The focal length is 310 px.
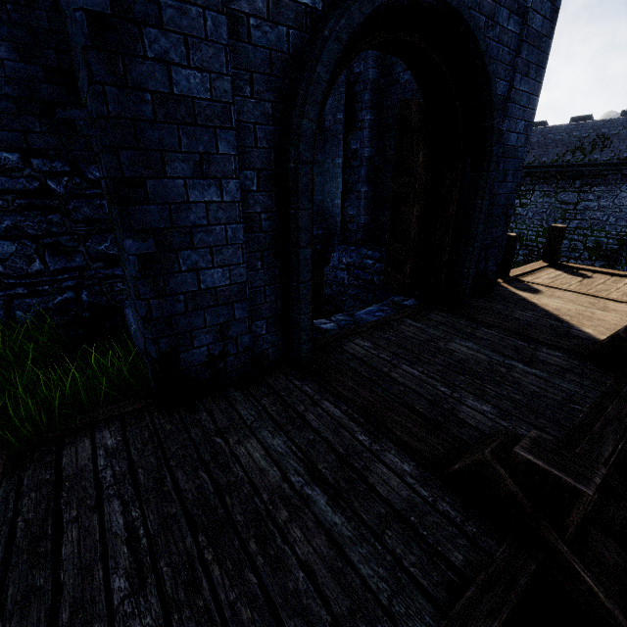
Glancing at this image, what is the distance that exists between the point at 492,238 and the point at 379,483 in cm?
514

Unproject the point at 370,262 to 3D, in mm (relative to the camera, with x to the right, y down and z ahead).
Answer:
(1375, -1234, 7520)

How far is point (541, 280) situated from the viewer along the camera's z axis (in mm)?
7625

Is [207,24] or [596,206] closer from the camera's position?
[207,24]

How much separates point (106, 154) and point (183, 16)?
43.2 inches

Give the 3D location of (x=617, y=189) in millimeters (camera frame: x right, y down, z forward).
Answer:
(19998, -8147, 20609)

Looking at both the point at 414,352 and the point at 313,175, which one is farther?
the point at 414,352

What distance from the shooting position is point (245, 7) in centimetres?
242

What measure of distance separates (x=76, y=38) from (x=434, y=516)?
3.92 m

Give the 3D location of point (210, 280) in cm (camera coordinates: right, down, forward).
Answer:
(-95, -30, 287)

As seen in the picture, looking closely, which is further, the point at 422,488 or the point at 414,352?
the point at 414,352

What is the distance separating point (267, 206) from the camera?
9.94 feet

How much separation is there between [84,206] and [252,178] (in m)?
3.12

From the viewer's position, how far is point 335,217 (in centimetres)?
1298

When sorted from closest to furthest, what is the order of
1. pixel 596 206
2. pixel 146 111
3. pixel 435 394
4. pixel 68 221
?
pixel 146 111 → pixel 435 394 → pixel 68 221 → pixel 596 206

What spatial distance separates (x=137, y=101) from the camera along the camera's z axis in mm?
2176

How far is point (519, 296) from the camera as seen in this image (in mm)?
6145

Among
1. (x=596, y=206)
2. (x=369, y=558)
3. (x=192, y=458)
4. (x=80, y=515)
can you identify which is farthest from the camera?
(x=596, y=206)

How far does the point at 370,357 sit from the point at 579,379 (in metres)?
2.30

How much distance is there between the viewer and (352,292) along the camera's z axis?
793 cm

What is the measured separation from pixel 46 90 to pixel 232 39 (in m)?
3.25

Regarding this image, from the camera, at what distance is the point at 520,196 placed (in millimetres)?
25141

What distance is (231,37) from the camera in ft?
7.97
